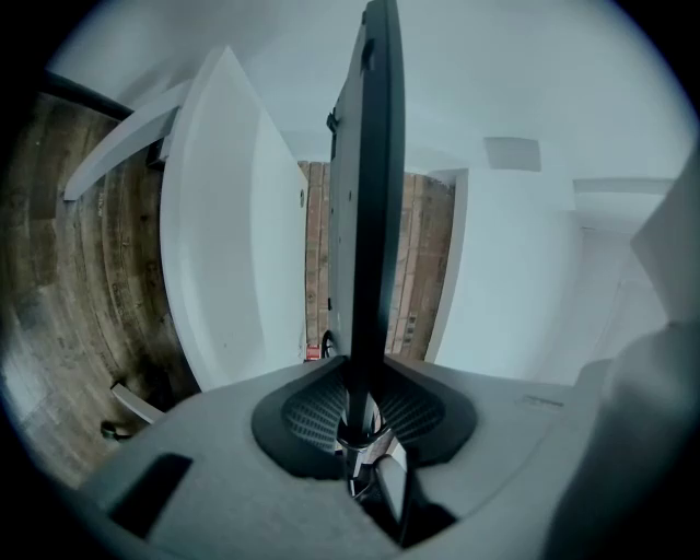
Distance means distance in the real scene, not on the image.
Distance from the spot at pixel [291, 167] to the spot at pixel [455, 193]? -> 82.0 cm
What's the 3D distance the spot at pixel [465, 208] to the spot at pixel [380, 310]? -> 82.0 cm
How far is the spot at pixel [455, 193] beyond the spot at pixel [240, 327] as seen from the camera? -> 50.1 cm
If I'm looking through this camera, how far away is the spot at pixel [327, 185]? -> 68.8 cm
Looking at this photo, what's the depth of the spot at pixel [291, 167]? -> 43.7 cm
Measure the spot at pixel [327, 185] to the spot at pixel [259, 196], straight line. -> 48.7 cm
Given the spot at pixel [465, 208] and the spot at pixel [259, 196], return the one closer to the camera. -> the spot at pixel [259, 196]
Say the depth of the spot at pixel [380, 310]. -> 8.1 cm
